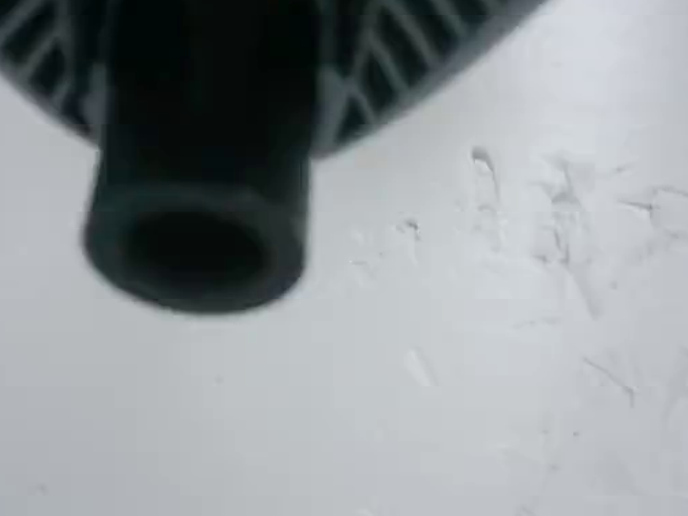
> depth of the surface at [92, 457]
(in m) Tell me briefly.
0.274m.
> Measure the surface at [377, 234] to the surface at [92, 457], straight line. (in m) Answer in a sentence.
They're about 0.158m apart.
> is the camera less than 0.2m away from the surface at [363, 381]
No.
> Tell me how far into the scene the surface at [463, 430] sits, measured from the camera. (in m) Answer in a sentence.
I'd estimate 0.268m.
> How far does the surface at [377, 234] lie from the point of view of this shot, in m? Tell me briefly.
Looks like 0.263m.
